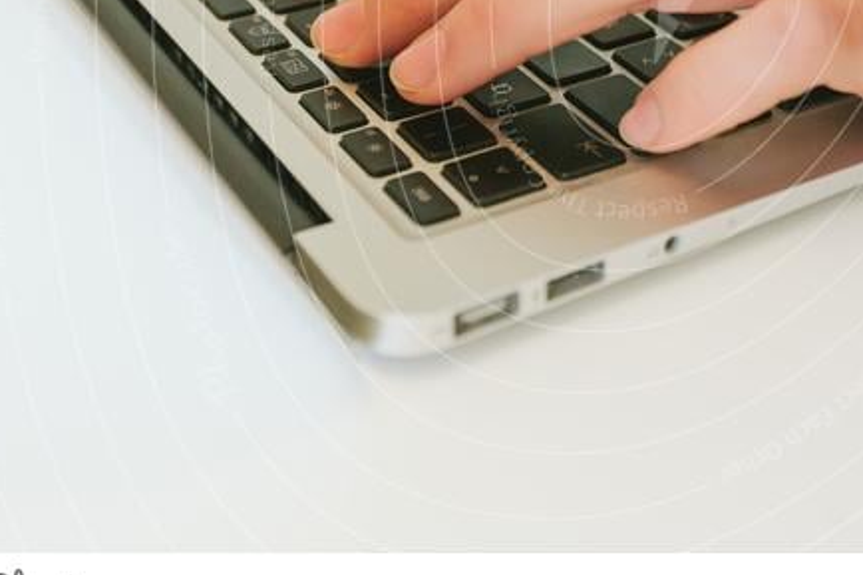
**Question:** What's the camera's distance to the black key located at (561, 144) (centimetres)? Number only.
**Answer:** 53.9

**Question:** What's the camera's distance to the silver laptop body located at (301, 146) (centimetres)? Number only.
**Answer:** 53.1

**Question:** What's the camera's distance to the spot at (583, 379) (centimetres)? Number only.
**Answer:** 49.8

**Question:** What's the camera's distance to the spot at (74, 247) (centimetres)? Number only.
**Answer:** 52.5

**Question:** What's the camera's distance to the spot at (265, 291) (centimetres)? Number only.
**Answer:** 51.3

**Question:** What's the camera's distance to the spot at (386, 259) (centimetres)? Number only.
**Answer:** 49.6

